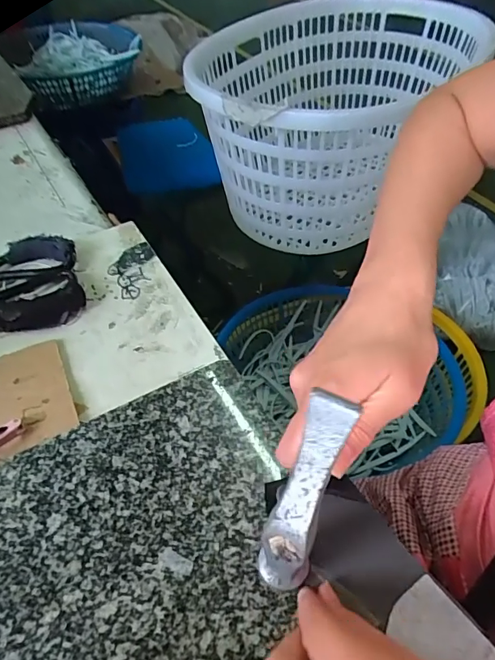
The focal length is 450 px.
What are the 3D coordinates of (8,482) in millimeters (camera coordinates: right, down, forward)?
(-165, 105, 310)

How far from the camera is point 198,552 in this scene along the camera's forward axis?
0.28 meters

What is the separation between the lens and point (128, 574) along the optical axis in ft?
0.89

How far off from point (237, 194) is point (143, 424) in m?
0.64

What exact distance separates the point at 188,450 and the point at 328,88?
1.07 m

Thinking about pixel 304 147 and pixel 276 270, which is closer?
pixel 304 147

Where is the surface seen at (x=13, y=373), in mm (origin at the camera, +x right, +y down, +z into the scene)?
(-203, 38, 389)

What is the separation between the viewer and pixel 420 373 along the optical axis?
0.25 m

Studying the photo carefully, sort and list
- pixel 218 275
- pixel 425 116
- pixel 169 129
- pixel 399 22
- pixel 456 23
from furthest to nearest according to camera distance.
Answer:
1. pixel 218 275
2. pixel 169 129
3. pixel 399 22
4. pixel 456 23
5. pixel 425 116

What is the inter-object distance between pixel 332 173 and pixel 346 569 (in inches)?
24.32

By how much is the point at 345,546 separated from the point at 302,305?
87.9cm

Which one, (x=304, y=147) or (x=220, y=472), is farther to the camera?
(x=304, y=147)

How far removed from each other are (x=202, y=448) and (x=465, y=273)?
44.18 inches

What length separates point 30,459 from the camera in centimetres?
32.1

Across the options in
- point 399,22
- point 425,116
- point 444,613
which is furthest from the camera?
point 399,22

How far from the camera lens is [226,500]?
11.83 inches

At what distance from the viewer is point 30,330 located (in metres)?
0.42

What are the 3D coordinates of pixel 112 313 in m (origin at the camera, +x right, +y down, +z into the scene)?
(-0.132, -0.016, 0.440)

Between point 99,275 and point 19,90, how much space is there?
0.58 m

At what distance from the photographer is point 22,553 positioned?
0.920 ft

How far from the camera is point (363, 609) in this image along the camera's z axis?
253 mm

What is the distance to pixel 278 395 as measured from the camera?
3.334 ft

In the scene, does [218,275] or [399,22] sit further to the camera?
[218,275]
